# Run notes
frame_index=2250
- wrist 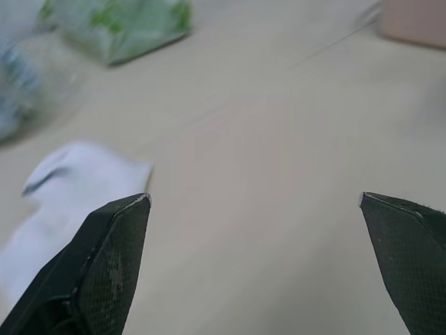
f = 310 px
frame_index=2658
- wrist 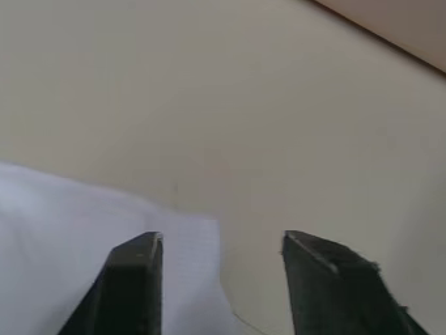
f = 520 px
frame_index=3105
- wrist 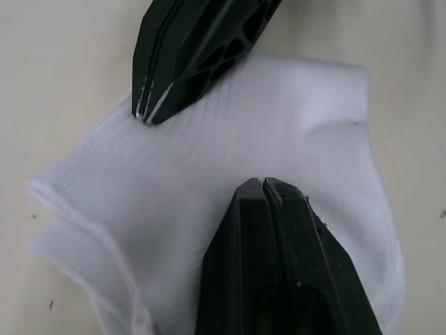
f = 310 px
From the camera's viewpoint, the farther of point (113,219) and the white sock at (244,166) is the white sock at (244,166).
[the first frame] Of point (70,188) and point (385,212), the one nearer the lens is point (385,212).
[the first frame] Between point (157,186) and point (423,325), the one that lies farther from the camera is point (157,186).
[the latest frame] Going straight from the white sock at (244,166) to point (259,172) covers 0.6 cm.
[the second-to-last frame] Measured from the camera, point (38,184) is 13.0 cm away.
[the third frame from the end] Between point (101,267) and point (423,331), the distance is 7.4 cm.
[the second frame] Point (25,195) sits 12.6 cm from the camera.
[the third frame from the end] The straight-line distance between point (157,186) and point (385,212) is 20.3 cm.
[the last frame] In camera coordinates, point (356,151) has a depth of 10.7 cm.
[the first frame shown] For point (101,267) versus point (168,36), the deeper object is point (168,36).
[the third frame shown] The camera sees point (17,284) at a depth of 9.4 cm.
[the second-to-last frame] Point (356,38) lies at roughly 25.2 cm from the camera.
